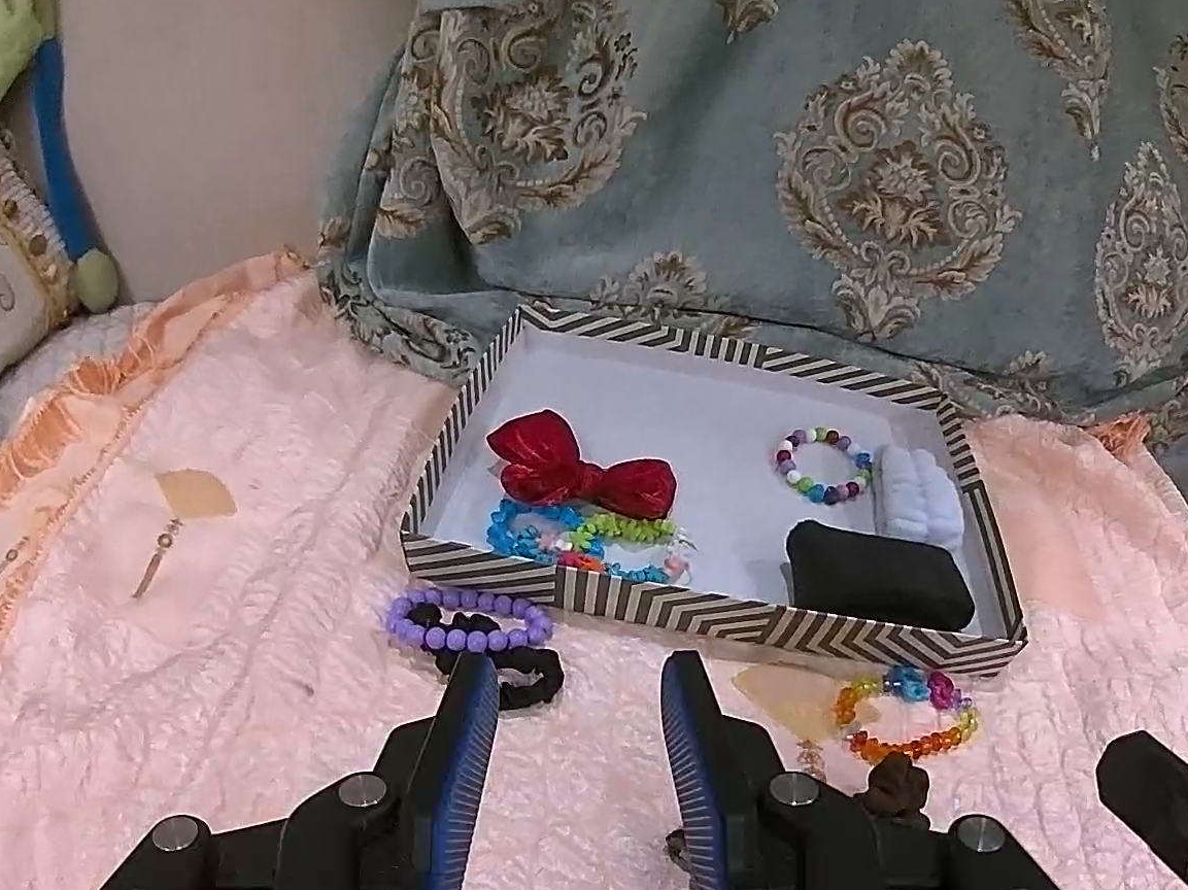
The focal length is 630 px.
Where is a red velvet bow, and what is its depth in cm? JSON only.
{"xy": [543, 469], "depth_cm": 34.1}
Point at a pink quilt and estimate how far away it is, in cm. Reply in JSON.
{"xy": [246, 659], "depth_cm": 26.0}
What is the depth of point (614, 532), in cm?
33.5
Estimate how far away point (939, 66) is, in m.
0.360
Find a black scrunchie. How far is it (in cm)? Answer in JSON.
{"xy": [538, 663], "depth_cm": 26.7}
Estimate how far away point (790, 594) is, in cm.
32.2
